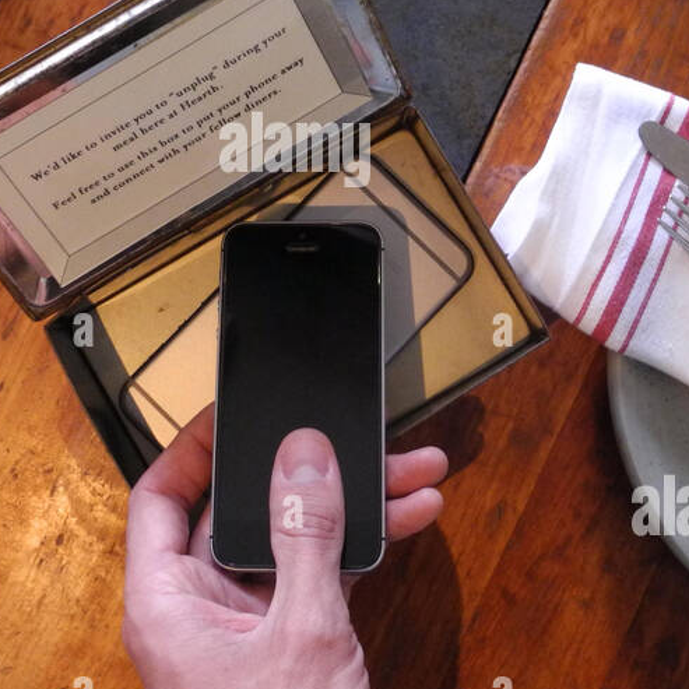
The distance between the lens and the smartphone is 56.8 centimeters.
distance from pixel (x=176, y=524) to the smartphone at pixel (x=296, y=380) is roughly 7.9 centimeters
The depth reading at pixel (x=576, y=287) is 59.3 centimeters.
